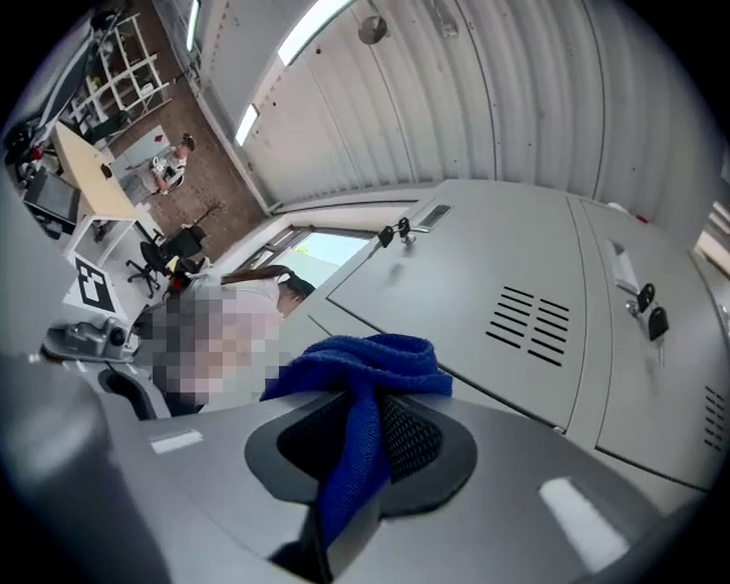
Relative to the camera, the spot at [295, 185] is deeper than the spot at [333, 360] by 2.65 m.
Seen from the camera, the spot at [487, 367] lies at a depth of 0.11 m.
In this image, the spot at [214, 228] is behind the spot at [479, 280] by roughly 2.86 m.
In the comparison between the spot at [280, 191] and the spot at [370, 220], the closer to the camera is the spot at [370, 220].
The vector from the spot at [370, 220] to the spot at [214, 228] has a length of 3.65 m.
